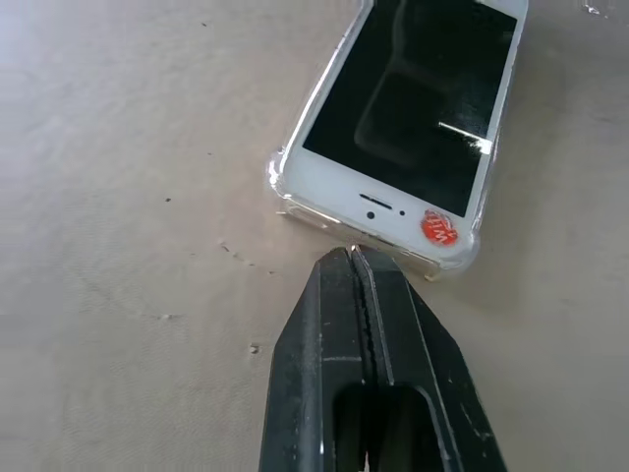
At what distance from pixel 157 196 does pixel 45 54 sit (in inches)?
2.53

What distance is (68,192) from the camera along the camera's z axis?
0.340ft

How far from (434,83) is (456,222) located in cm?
5.1

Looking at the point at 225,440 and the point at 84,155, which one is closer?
the point at 225,440

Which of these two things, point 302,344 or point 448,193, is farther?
point 448,193

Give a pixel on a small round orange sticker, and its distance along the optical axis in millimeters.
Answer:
(441, 229), 108 millimeters

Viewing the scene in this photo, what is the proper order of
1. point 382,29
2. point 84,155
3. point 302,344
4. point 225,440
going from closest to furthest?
point 302,344 → point 225,440 → point 84,155 → point 382,29

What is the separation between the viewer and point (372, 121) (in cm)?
12.0

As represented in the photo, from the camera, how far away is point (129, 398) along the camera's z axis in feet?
0.283

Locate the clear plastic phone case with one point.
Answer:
[280,202]

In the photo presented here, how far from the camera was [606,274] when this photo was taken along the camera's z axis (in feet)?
0.382

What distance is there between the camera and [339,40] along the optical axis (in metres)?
0.140

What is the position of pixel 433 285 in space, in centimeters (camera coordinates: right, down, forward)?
(3.3, 1.3, 10.8)

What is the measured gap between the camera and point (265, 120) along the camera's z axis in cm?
12.1

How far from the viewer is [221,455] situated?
0.084 m

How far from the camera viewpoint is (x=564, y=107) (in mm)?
142

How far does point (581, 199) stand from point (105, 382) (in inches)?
5.85

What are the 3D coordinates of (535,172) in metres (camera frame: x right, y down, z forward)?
(0.074, -0.022, 0.128)

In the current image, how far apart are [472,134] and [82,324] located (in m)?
0.122
